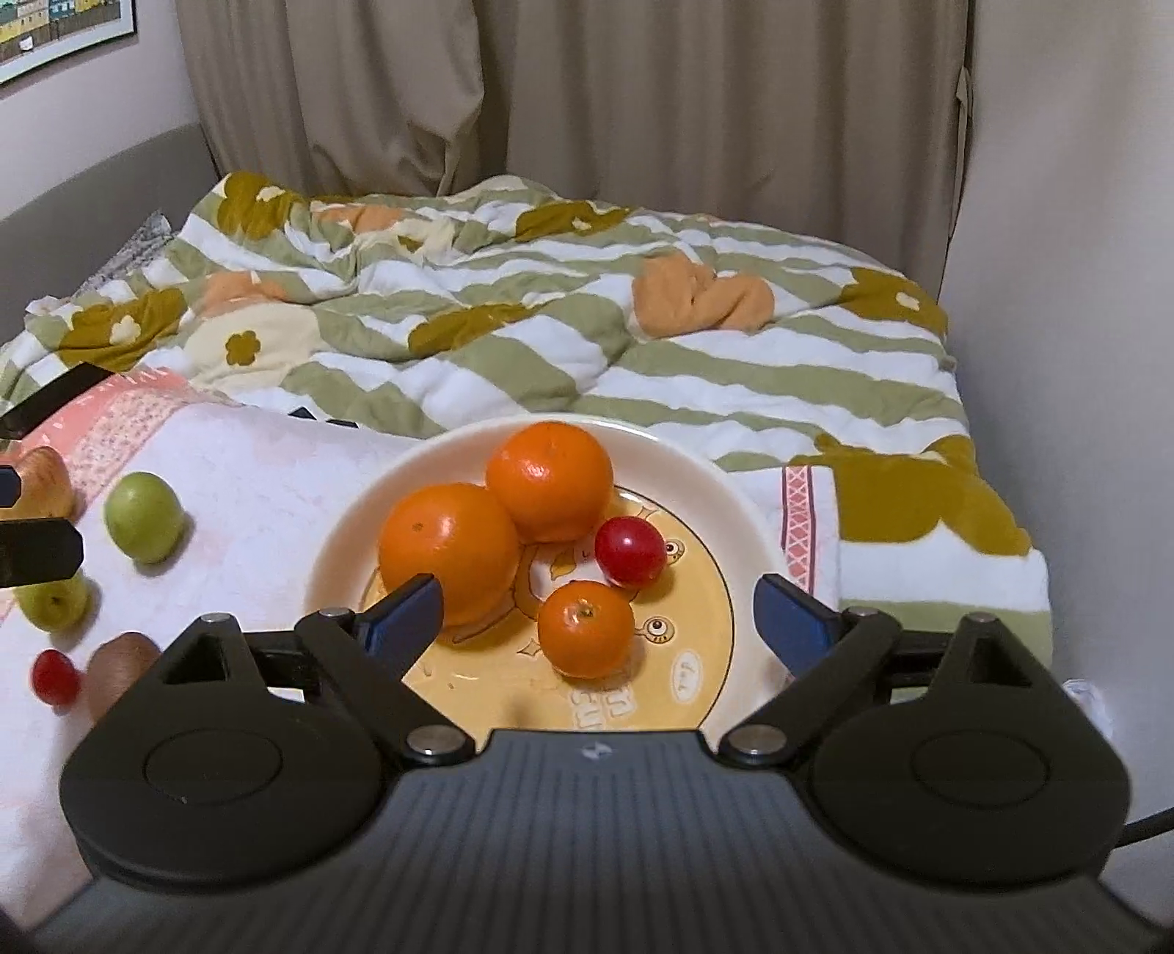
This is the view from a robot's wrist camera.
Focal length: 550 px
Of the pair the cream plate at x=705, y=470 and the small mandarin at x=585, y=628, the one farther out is the cream plate.
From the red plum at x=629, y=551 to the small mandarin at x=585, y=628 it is 4 centimetres.
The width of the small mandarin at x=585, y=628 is 4 centimetres.
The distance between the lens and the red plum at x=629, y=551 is 22 centimetres.
